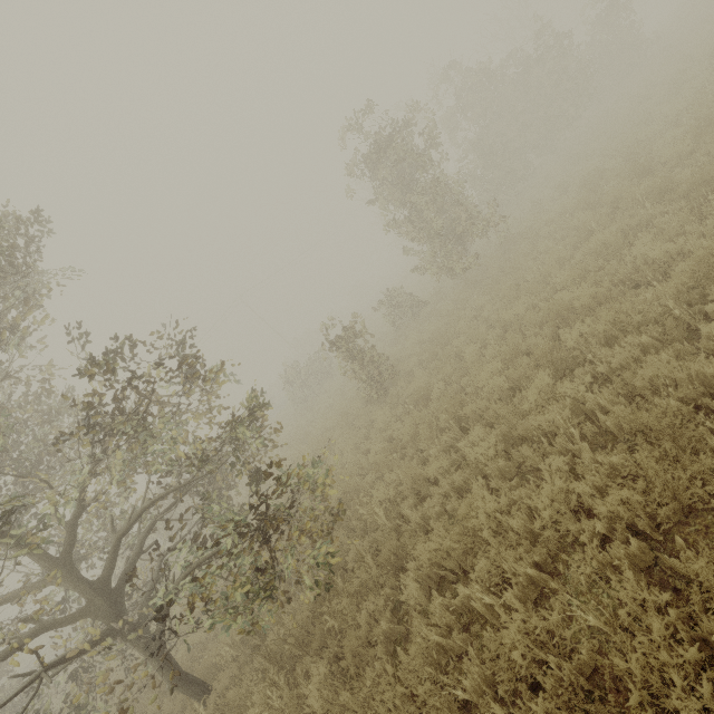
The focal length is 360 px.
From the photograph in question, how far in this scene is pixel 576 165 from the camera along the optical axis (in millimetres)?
15172

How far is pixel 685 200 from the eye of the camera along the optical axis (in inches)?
268

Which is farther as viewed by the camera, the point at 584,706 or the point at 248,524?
the point at 248,524

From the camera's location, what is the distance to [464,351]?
9.60m

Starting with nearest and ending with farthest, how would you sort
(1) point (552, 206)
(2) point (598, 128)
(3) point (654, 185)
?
1. (3) point (654, 185)
2. (1) point (552, 206)
3. (2) point (598, 128)

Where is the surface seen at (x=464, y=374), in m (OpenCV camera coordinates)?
(2.69, 0.43, 8.93)

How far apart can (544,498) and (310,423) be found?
46.2ft

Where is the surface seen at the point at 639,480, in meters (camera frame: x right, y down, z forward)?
(2.79, 1.21, 3.52)

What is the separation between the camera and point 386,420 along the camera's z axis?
962 cm

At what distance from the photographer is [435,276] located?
44.0ft

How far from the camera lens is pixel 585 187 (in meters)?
11.5

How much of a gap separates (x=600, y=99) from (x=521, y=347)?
23534mm

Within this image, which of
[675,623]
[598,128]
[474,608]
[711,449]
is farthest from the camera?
[598,128]

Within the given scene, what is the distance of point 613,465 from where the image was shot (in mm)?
4137

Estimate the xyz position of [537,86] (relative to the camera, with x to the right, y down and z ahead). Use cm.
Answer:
(993, -1491, 1967)

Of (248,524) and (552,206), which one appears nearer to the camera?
(248,524)

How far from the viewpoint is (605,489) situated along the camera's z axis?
13.4ft

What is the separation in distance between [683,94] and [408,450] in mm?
13738

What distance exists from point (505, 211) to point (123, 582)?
797 inches

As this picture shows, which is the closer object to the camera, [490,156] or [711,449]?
[711,449]

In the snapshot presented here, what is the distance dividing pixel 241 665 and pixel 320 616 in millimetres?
2518
